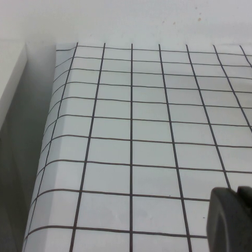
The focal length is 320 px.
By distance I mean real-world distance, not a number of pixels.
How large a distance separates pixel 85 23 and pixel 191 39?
17.8cm

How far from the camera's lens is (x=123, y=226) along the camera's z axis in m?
0.268

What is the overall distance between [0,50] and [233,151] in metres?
0.368

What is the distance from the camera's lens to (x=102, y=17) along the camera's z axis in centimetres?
51.2

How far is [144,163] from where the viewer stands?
0.325 meters

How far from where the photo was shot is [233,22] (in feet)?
1.739

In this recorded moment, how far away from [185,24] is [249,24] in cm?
10.5

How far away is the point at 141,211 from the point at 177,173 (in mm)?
60

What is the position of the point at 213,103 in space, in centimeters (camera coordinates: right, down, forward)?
(11.2, -2.9, 41.7)

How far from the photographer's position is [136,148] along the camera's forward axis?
0.341 m

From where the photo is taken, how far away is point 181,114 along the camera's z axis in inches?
15.53

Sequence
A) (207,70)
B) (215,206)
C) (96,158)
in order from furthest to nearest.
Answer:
(207,70), (96,158), (215,206)

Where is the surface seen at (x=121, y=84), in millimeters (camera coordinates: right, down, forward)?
(-7, -58, 437)

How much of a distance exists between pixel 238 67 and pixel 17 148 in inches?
17.91

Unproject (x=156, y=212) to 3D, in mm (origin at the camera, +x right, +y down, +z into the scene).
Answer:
(27, 77, 281)

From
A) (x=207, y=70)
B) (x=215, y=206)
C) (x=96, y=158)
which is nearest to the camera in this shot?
(x=215, y=206)

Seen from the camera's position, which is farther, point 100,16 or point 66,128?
point 100,16

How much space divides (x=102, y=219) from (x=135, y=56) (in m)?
0.302

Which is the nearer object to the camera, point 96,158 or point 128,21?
point 96,158

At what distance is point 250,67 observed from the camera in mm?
498

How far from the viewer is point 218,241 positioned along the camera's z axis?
0.100 meters

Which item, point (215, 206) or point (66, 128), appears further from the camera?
point (66, 128)

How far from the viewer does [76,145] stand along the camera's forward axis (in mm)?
337
